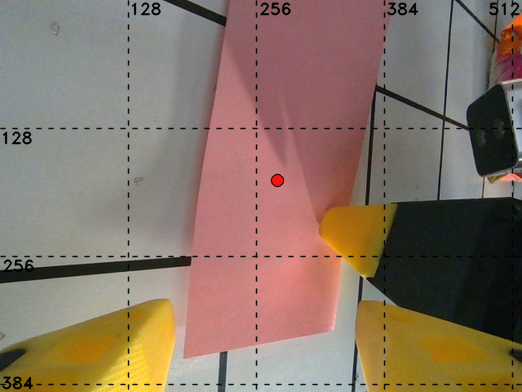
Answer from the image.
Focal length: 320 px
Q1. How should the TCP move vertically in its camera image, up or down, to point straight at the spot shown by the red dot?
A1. up

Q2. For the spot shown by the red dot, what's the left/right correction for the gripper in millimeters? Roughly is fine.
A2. 7 to the right

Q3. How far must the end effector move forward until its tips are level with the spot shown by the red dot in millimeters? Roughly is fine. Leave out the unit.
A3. 75

